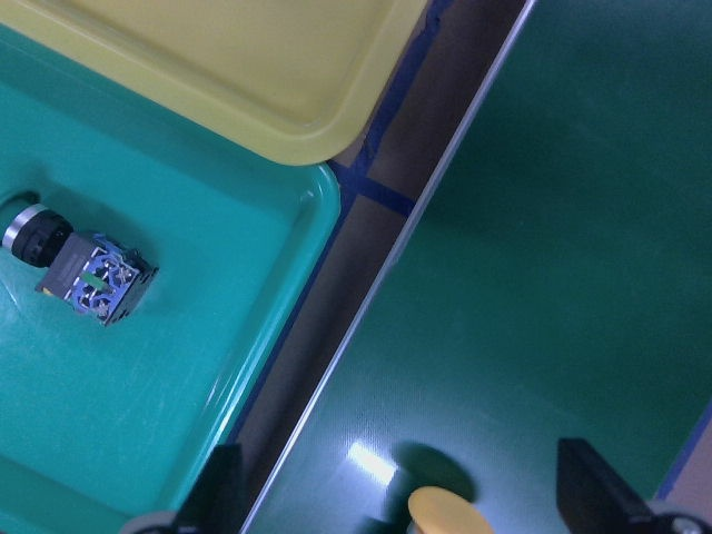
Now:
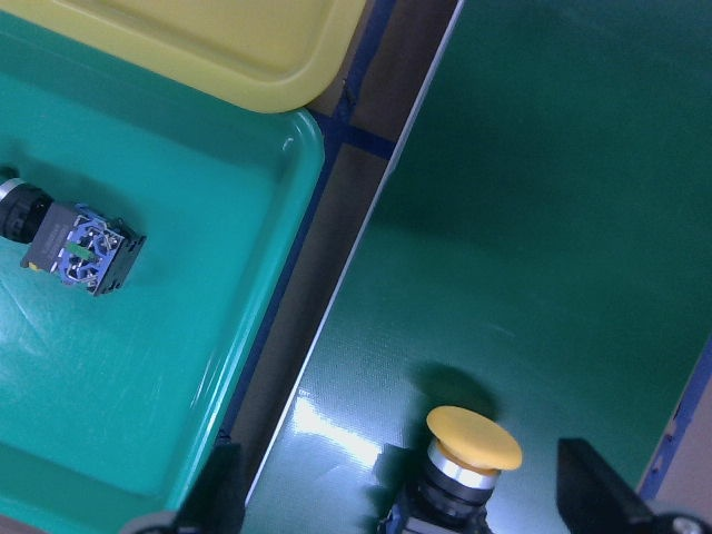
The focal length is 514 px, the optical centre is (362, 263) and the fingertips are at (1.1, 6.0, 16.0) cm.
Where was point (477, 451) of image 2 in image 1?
out of view
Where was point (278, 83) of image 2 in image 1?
[303, 138]
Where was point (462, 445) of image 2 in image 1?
[440, 531]
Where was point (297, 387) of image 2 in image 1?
[302, 426]
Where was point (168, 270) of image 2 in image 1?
[177, 303]
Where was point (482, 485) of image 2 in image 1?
out of view
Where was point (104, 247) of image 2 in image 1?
[118, 279]
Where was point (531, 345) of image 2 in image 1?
[514, 435]
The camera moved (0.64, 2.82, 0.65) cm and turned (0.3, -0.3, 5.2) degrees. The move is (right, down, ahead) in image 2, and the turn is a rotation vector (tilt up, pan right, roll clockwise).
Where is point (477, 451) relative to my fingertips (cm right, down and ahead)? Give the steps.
Match in image 1: out of view, so can't triangulate
Estimated depth ~ 19.6 cm
Right of the camera = (x - centre x) * depth / focal length = (477 - 362) * 19.6 / 514 = 4.4 cm
Down from the camera = (y - centre y) * depth / focal length = (451 - 263) * 19.6 / 514 = 7.2 cm
Offset = (right, down, depth) - fingertips = (4.4, 7.2, 19.6) - (1.1, 6.0, 16.0) = (3.3, 1.2, 3.6) cm
Between the fingers? no
